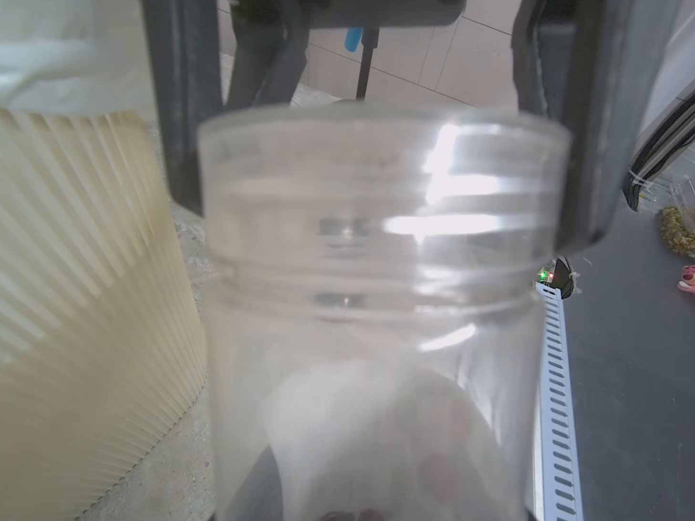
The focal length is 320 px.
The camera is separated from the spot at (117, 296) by 168 millimeters.
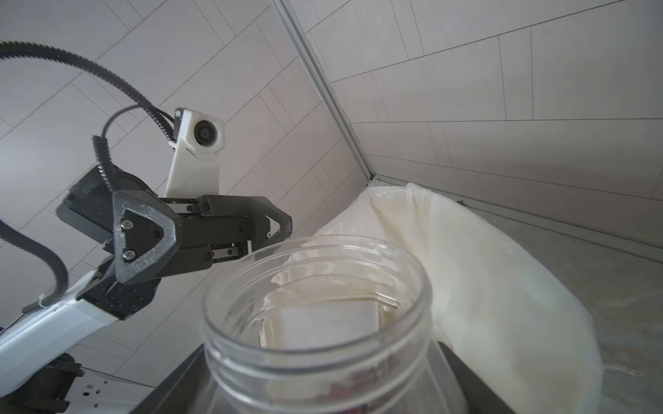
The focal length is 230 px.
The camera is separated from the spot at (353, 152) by 808 millimeters.
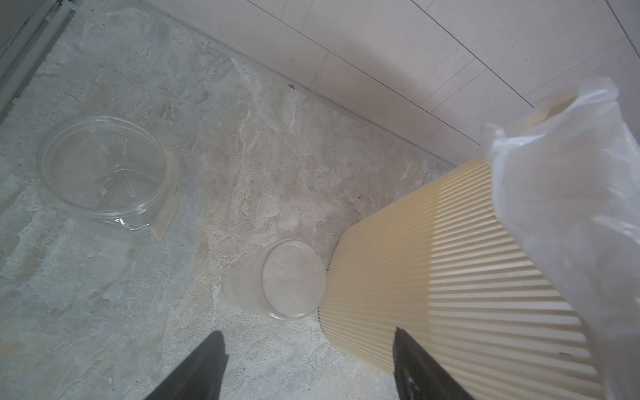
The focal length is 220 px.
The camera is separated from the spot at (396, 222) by 257 millimeters.
